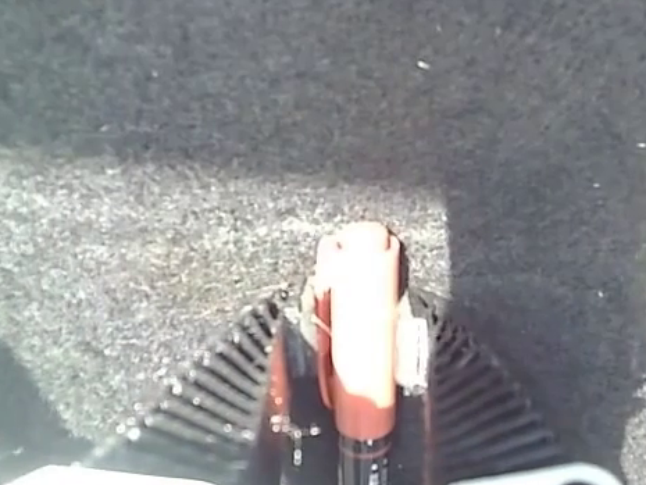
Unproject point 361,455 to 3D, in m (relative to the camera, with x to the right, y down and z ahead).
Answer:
(0.008, 0.041, 0.123)

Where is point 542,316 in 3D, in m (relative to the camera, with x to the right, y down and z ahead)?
(0.042, 0.014, 0.116)

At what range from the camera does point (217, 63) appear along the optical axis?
10.3cm

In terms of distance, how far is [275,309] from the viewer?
0.399ft

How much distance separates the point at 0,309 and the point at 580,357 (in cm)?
11.3

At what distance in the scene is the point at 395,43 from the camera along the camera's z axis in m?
0.10

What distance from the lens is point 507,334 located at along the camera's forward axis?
0.12 m

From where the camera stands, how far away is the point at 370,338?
4.47 inches

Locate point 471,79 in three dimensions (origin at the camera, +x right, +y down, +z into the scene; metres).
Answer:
(0.024, -0.026, 0.099)

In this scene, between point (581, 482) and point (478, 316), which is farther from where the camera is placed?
point (478, 316)

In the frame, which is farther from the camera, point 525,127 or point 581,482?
point 525,127

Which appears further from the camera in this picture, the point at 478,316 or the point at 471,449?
the point at 478,316

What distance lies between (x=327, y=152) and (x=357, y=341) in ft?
0.11

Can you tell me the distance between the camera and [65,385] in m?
0.14

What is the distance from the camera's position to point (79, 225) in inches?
4.72

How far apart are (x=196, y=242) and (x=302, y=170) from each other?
0.03m

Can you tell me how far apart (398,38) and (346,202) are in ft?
0.10

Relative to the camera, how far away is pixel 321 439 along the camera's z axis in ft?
0.45

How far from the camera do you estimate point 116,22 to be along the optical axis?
0.10m

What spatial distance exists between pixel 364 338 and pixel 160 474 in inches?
1.59

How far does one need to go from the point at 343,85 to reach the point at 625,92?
0.05 m
